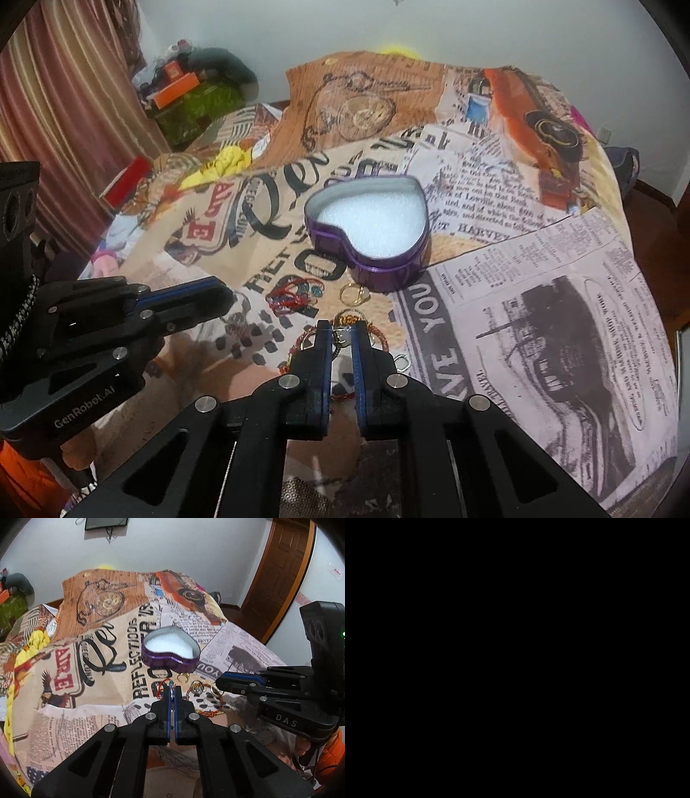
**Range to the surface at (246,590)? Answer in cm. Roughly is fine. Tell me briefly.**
174 cm, roughly.

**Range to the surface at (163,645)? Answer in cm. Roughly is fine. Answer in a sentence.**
It's about 23 cm away.

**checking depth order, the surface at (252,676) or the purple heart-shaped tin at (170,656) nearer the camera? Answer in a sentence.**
The nearer one is the surface at (252,676).

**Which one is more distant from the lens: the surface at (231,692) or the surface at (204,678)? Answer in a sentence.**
I'd go with the surface at (204,678).

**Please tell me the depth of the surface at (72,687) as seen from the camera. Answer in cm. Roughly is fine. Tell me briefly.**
Maybe 17 cm.

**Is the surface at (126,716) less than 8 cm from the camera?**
nope

